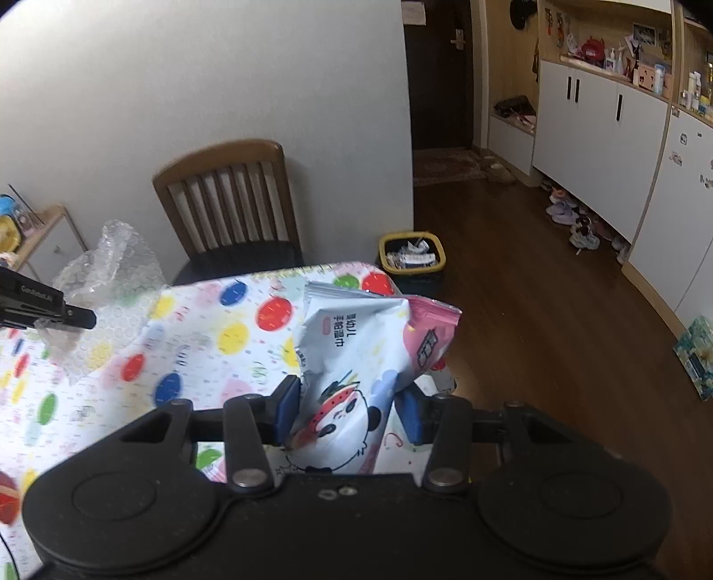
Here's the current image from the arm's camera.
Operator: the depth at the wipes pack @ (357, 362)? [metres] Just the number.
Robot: 0.134
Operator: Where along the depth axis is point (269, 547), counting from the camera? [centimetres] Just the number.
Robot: 4.3
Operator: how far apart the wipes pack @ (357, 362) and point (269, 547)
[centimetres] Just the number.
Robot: 9.4
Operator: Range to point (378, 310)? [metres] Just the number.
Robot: 0.136
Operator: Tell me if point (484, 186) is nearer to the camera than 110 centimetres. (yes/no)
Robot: No.
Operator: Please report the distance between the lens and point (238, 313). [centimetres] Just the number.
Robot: 37.3
